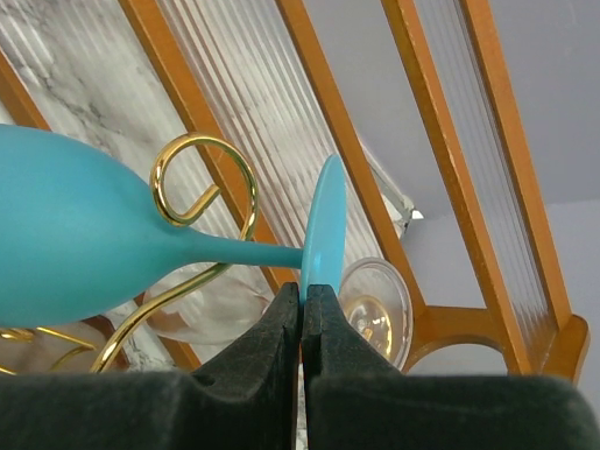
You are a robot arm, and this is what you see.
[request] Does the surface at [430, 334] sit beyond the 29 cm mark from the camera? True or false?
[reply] True.
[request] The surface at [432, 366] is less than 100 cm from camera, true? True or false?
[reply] True.
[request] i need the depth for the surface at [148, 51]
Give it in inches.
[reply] Estimated at 10.8 in.
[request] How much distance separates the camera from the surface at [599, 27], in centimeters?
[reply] Close to 40.5 cm.
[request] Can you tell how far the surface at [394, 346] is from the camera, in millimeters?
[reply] Roughly 247 mm.
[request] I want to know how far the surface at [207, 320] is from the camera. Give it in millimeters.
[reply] Somewhere near 462 mm.
